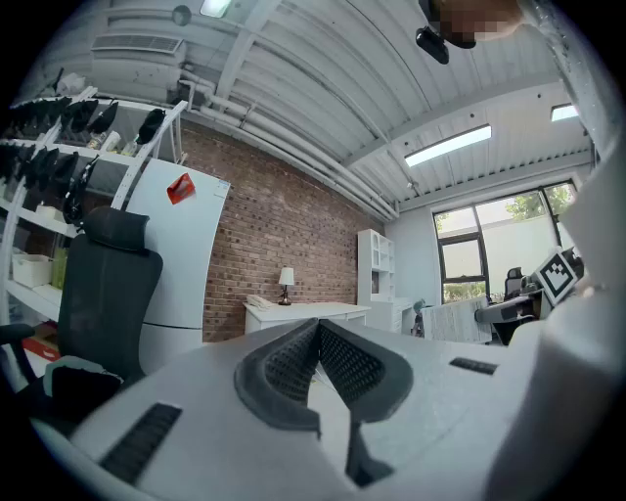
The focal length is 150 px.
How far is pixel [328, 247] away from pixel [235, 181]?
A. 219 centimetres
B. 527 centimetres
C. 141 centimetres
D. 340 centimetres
C
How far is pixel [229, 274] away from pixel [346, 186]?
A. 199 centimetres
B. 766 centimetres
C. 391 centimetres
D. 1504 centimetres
A
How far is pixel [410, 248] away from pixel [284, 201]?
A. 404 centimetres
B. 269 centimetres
B
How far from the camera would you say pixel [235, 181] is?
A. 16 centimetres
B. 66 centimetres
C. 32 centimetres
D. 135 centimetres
D
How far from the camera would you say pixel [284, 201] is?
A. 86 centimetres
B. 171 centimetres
B
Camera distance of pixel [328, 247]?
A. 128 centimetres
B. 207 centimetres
B
